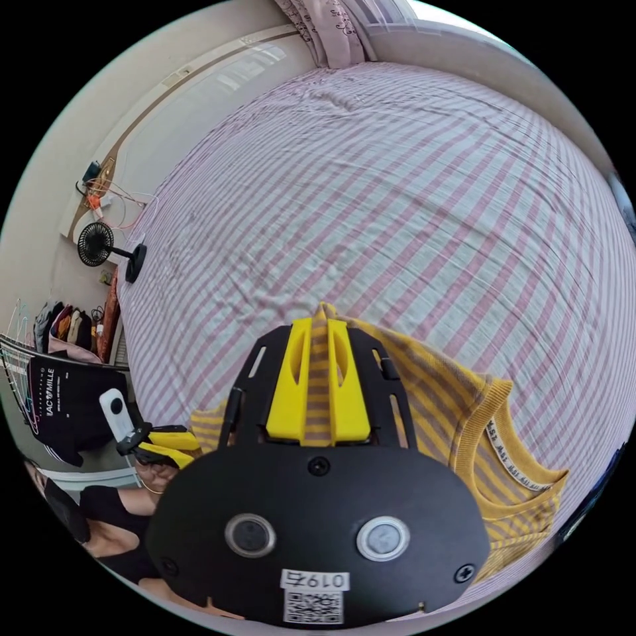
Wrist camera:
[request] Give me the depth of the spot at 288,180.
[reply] 32.2 cm.
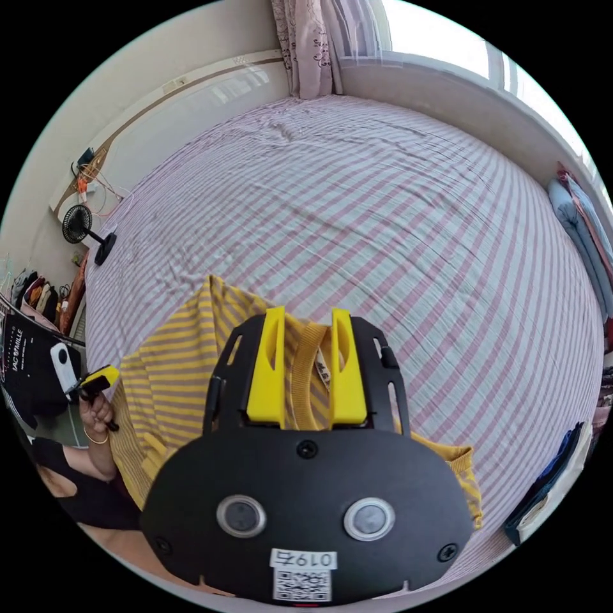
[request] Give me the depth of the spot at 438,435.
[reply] 16.8 cm.
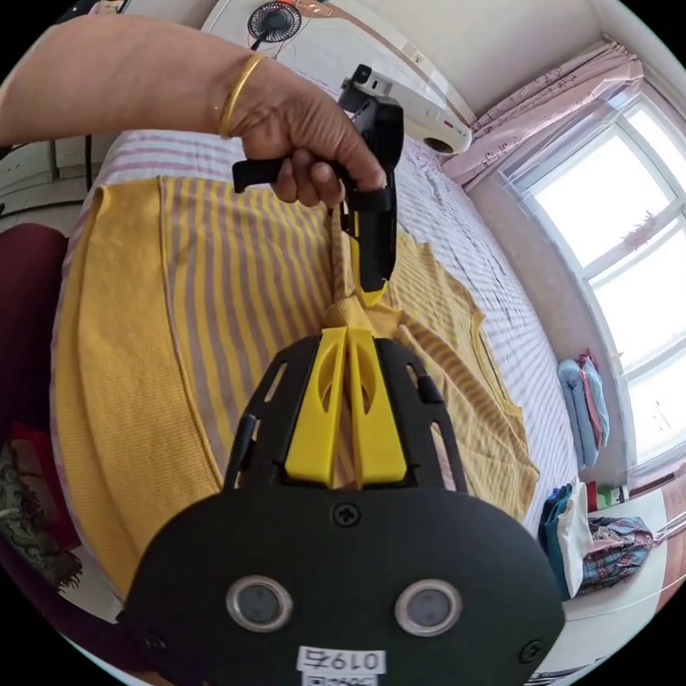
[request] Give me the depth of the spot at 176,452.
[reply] 12.9 cm.
